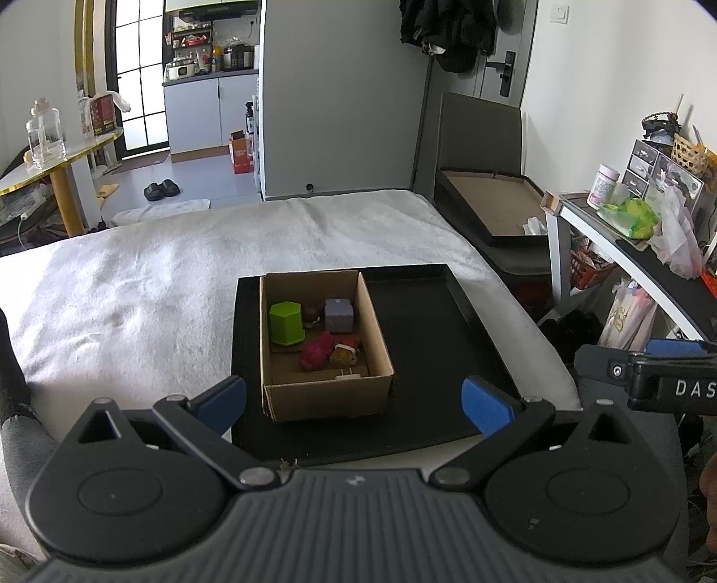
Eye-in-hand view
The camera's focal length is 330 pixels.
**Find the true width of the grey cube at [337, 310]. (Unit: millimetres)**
40 mm, roughly.

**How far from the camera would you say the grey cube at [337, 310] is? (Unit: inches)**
The depth is 18.3 in.

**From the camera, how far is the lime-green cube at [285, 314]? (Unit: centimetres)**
I'd say 42.9 cm.

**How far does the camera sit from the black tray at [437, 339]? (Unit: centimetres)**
Roughly 49.9 cm from the viewpoint.

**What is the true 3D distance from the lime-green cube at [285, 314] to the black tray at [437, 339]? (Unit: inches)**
About 9.2 in.

